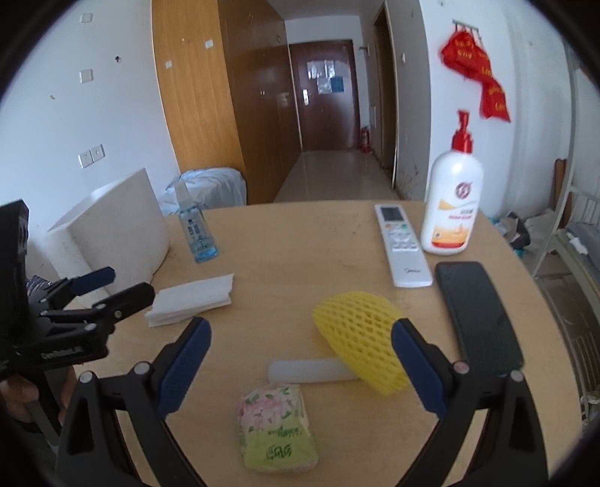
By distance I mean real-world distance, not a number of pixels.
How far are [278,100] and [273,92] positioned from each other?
8.41 inches

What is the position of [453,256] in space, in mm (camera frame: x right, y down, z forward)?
(218, 1, 276)

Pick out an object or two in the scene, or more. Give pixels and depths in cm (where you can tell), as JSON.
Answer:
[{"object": "lotion pump bottle", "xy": [450, 209], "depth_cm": 23.6}, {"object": "white foam strip", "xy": [311, 371], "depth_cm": 18.2}, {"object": "yellow foam net", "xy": [359, 330]}, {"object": "white remote", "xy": [401, 247], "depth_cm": 27.7}, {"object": "flowered tissue pack", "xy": [275, 426], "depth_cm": 13.4}, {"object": "black phone", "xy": [480, 318], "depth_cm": 18.0}]

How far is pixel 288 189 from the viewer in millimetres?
2432

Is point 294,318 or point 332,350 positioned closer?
point 332,350

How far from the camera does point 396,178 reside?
204.9 centimetres

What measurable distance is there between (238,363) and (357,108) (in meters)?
3.982

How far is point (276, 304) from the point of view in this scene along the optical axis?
25.8cm

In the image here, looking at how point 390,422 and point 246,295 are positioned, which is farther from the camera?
point 246,295

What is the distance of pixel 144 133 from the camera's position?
1140 millimetres

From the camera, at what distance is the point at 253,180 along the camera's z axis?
5.674 feet

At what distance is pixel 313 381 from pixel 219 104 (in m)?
1.667

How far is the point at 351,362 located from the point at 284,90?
330.5 centimetres

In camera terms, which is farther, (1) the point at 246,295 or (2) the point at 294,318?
(1) the point at 246,295

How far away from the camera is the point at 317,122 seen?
3.387 meters

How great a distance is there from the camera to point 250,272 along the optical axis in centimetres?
30.6

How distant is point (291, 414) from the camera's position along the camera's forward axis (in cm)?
14.1

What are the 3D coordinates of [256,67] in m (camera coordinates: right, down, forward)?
(-0.403, -1.707, 1.538)
